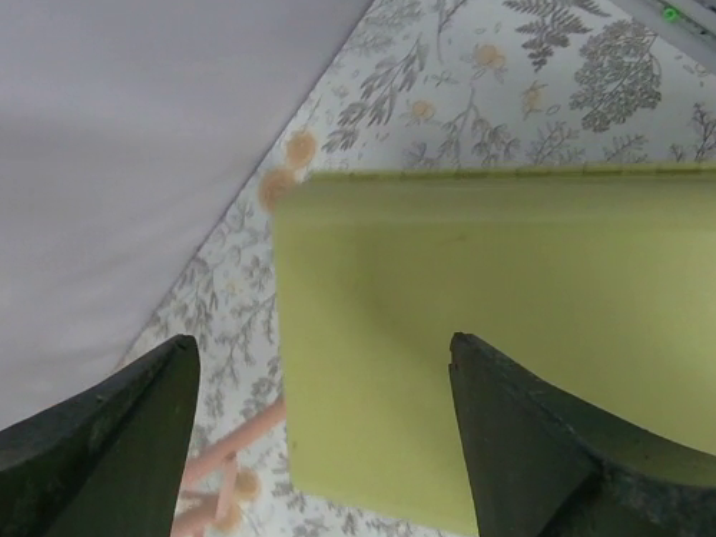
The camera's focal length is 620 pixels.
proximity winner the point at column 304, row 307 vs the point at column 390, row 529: the point at column 304, row 307
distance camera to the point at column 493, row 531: 0.116 m
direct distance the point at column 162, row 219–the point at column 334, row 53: 0.190 m
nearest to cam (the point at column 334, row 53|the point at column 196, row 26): the point at column 196, row 26
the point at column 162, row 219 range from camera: 0.490 m
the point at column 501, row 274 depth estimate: 0.229 m
